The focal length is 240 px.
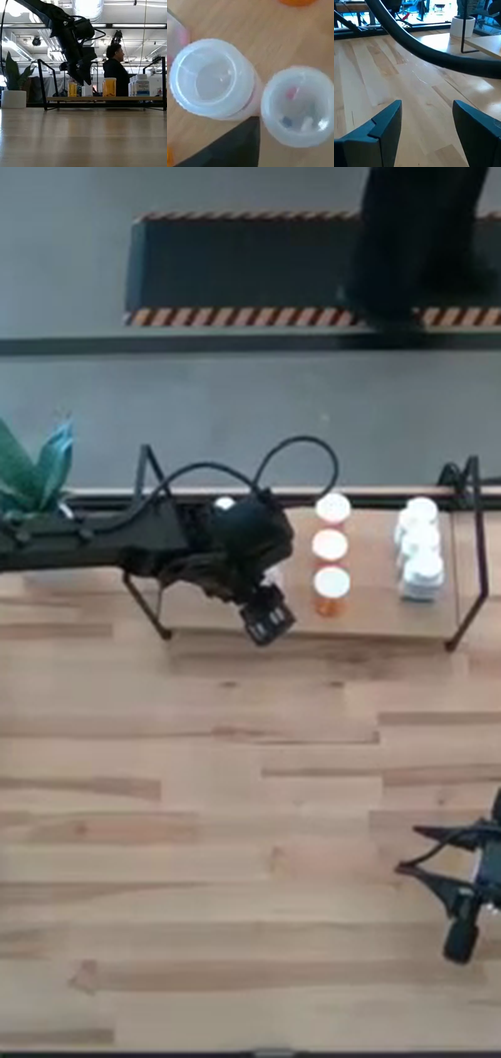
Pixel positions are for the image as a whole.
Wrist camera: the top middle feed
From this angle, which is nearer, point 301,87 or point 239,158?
point 239,158

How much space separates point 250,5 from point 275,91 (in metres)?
0.121

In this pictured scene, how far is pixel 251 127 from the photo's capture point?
0.094 m

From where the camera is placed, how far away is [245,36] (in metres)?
0.199

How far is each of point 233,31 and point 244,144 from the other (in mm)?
137

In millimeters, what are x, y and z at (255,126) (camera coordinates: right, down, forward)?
(2, 17, 96)

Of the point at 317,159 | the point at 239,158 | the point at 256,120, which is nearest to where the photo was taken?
the point at 239,158

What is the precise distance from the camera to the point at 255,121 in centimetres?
9.9

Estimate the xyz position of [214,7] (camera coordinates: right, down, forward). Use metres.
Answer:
(-0.029, -0.064, 0.209)

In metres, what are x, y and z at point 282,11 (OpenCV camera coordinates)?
(0.027, -0.059, 0.197)

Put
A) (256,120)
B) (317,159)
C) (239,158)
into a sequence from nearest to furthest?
1. (239,158)
2. (256,120)
3. (317,159)

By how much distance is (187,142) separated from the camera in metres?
0.191

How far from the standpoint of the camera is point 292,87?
106mm

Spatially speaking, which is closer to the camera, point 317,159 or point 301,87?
point 301,87

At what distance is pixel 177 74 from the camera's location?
11.3cm

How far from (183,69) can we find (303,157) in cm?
10.8

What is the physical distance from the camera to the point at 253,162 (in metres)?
0.092

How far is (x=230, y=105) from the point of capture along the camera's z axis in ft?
0.367

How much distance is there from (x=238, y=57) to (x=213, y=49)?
0.012 metres

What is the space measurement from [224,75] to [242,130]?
32mm

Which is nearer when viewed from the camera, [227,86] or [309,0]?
[227,86]

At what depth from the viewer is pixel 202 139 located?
0.190 meters

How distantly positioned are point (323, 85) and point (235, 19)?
0.401ft
